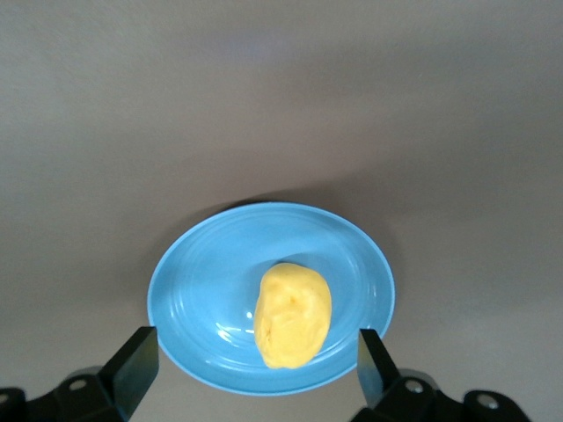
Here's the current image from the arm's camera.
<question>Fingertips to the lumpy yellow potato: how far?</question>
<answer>0.087 m</answer>
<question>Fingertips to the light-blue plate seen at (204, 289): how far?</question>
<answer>0.131 m</answer>
